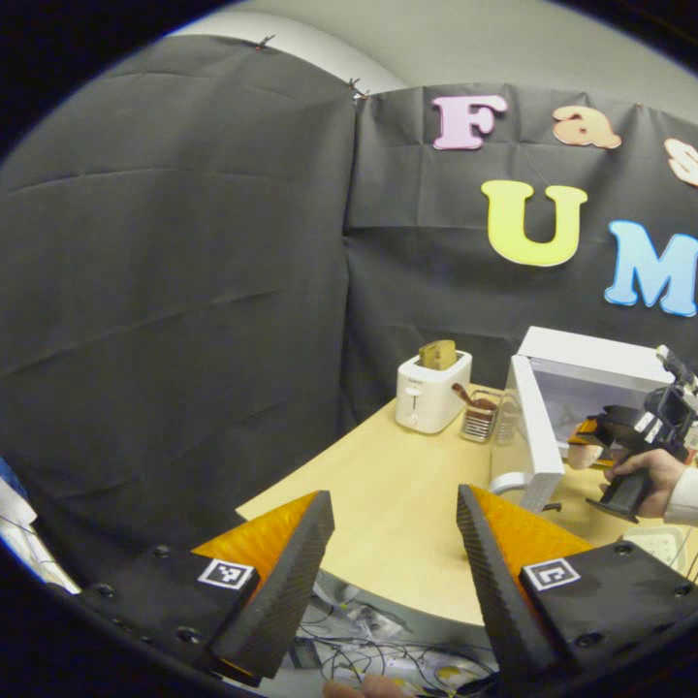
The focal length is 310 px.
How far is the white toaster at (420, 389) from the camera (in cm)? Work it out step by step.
True size ~ 14.1 cm
Endpoints: (396, 388), (455, 392)
Apparent size = sqrt((455 - 396)**2 + (392 - 388)**2) = 59 px
Distance from the camera = focal length * true size / apparent size = 310 * 14.1 / 59 = 74.1 cm
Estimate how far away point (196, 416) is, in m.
0.67
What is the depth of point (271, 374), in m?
0.88
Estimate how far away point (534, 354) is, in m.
0.58
